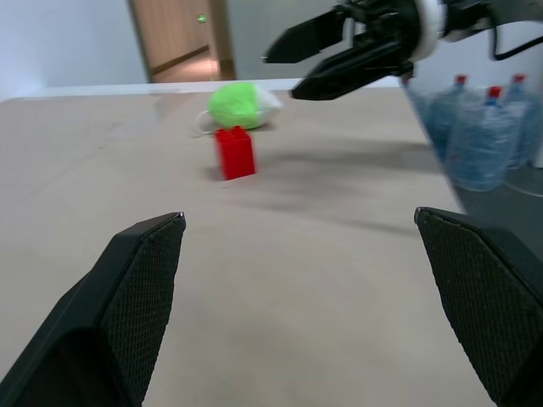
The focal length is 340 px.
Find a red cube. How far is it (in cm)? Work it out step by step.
Location: (234, 144)
Endpoints: (231, 129), (240, 176)
Apparent size = √((240 - 231)² + (176 - 129)²) = 48 px
Real size ≈ 4.4 cm
Depth = focal length · real size / apparent size = 340 · 4.4 / 48 = 31.2 cm
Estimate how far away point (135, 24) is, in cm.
104.2
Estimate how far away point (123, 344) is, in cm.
6.2
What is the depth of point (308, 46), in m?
0.300
